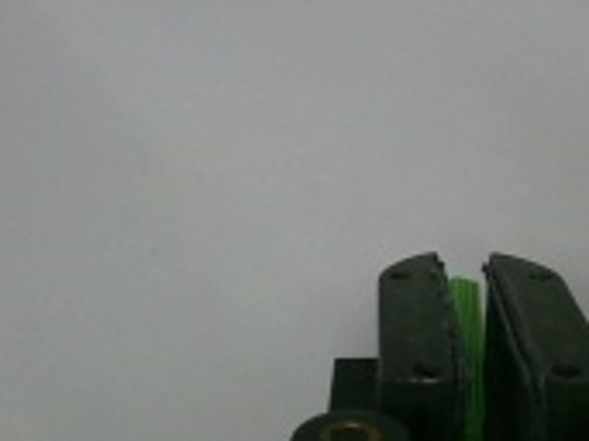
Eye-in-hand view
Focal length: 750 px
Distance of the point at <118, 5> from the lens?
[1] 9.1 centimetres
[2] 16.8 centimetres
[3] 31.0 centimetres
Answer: 2
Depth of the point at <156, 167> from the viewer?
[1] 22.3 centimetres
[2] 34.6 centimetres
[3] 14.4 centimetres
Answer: 3
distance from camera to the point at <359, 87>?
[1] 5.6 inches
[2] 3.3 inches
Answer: 1
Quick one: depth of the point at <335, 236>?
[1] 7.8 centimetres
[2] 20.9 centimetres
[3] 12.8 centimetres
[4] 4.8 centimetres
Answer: 3
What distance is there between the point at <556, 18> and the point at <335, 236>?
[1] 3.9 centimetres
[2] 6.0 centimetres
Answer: 2
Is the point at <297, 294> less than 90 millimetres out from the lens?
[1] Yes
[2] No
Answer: 2
